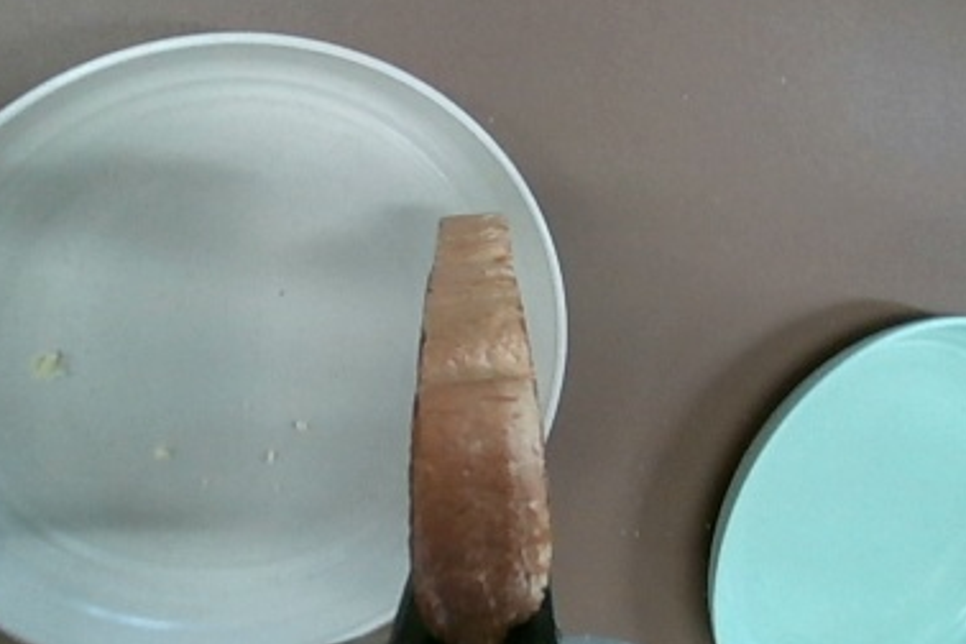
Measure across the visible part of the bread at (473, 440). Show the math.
Physical size ≈ 1.8 cm
Endpoints: (412, 440), (543, 440)
Size in pixels = 543 − 412 = 131 px
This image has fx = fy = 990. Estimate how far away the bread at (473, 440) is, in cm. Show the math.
Depth = focal length × physical size ÷ size in pixels = 990 × 1.8 ÷ 131 = 13.6 cm
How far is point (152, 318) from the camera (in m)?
0.300
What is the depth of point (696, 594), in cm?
41.6
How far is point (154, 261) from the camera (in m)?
0.297
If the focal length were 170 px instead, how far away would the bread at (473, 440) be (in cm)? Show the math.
Depth = focal length × physical size ÷ size in pixels = 170 × 1.8 ÷ 131 = 2.3 cm
